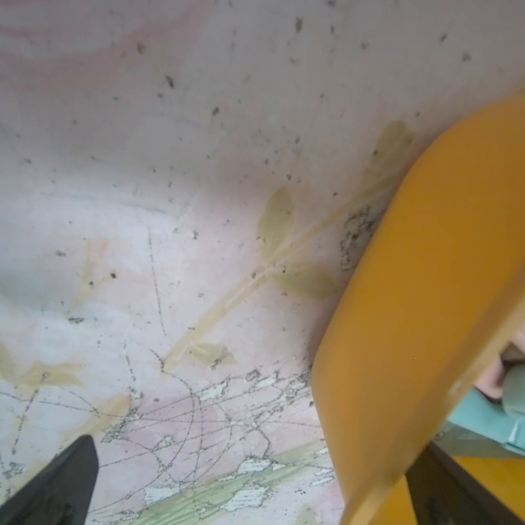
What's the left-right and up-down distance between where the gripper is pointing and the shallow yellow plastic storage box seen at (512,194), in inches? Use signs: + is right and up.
(+2.1, +2.8)

